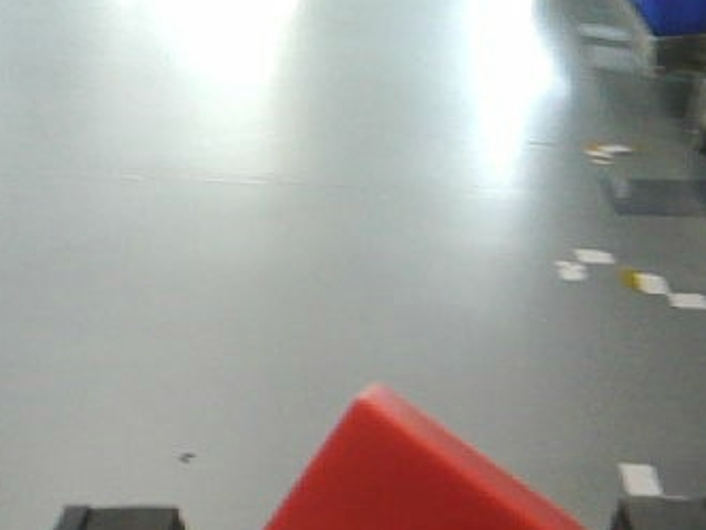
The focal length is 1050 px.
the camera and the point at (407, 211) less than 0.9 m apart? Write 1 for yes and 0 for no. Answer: 0
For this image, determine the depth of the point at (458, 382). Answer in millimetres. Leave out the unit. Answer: 1764
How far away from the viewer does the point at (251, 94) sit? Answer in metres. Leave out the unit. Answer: 2.774
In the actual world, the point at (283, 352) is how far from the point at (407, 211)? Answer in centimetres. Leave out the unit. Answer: 55.7
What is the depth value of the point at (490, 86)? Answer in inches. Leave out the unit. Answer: 112.5
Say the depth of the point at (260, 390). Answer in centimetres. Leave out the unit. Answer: 174.1
